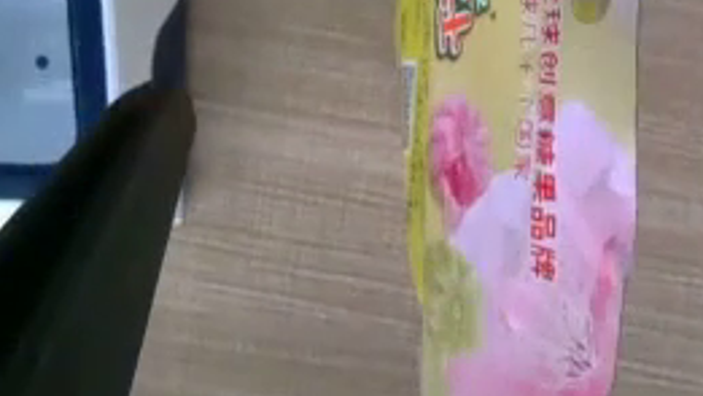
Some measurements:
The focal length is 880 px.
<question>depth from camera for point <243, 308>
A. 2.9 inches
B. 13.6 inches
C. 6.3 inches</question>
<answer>B</answer>
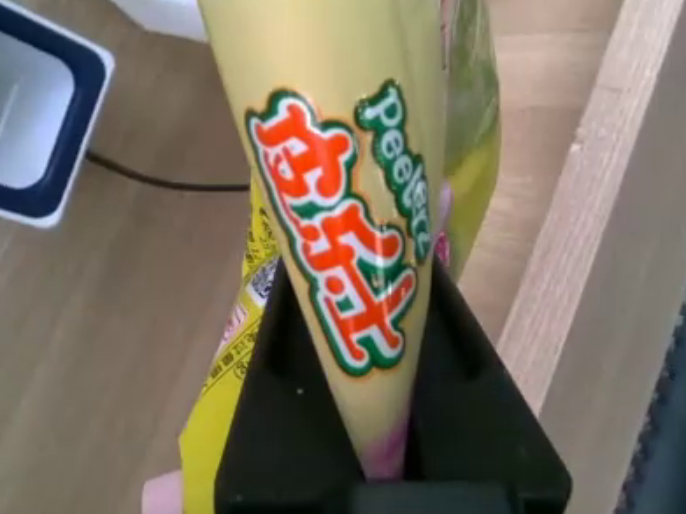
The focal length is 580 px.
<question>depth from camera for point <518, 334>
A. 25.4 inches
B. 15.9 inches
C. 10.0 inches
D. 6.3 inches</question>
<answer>C</answer>
